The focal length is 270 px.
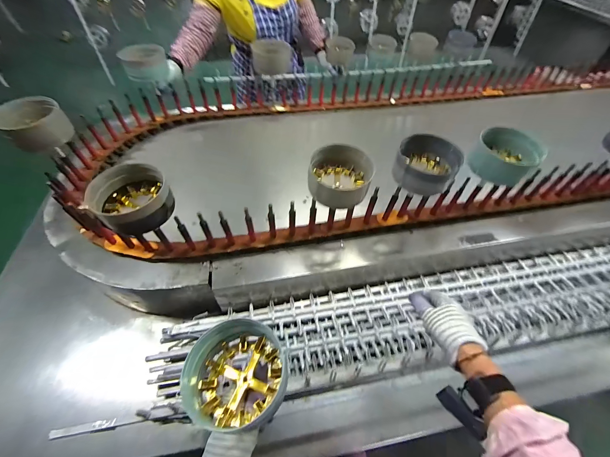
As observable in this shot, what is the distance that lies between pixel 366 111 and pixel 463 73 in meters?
0.440

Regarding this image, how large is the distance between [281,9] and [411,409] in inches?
61.18

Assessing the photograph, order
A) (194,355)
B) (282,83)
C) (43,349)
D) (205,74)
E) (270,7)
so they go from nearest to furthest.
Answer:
1. (194,355)
2. (43,349)
3. (282,83)
4. (270,7)
5. (205,74)

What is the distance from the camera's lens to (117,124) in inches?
38.61

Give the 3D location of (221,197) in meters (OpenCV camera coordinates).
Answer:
(-0.382, -0.142, 1.237)

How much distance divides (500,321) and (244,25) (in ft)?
4.859

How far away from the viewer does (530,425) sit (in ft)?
1.073

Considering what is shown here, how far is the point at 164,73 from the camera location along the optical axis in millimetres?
968

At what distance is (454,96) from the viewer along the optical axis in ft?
4.065

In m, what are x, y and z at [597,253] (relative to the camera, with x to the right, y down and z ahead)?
(0.961, 0.081, 0.885)

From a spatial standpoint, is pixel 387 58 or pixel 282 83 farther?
pixel 387 58

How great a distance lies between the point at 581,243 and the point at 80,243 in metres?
1.501

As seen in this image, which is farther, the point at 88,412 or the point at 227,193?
the point at 227,193

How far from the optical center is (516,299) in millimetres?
771

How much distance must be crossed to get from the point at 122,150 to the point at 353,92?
92.4cm

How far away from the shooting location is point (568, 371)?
74.9 cm

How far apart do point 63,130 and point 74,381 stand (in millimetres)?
645

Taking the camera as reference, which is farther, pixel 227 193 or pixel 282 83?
pixel 227 193

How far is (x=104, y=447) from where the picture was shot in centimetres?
61.9

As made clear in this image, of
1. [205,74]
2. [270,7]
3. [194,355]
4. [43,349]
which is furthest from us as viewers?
[205,74]

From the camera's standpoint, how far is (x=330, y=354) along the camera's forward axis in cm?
69.5

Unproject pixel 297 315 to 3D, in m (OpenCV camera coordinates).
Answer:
(-0.021, 0.233, 0.716)

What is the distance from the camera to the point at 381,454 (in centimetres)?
113.6
